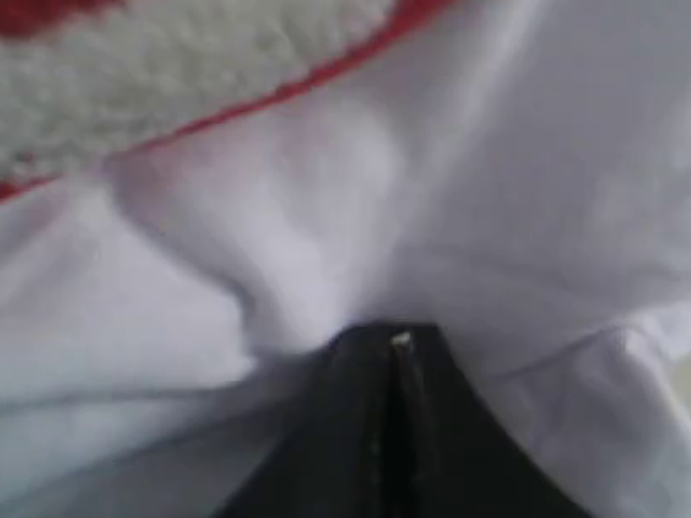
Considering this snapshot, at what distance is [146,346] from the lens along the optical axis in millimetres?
101

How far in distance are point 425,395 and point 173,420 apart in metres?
0.035

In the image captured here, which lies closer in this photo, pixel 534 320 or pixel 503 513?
pixel 503 513

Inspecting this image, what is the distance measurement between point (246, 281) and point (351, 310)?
0.055ft

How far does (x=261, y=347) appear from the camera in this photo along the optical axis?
10.8 cm

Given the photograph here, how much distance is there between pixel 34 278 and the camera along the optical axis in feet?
0.313

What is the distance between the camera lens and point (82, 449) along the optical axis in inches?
4.25

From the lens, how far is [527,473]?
3.18 inches

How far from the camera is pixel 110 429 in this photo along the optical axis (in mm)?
108

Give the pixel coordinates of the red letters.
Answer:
[97,2]

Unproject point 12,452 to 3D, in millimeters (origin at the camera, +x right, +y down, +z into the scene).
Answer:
(-40, 23, 105)

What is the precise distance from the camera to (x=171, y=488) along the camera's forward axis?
0.374 feet

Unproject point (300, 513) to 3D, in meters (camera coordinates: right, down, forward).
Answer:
(-0.004, 0.022, 0.075)

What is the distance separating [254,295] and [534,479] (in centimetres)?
4.1

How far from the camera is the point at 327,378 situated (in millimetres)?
102

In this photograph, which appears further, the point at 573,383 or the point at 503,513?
the point at 573,383

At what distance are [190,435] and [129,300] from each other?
24 mm
